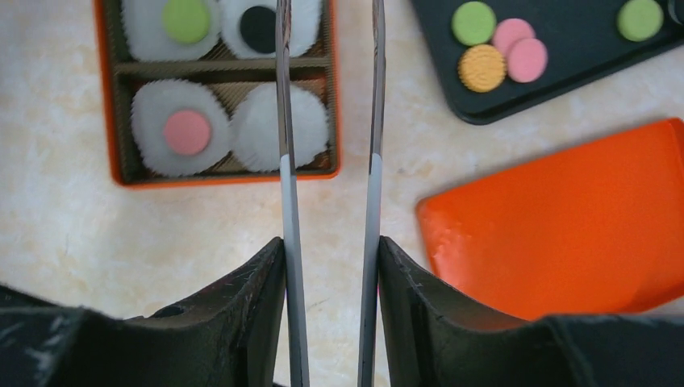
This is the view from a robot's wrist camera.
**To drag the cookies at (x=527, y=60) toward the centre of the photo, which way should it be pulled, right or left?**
left

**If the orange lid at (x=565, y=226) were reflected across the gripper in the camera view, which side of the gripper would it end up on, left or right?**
left

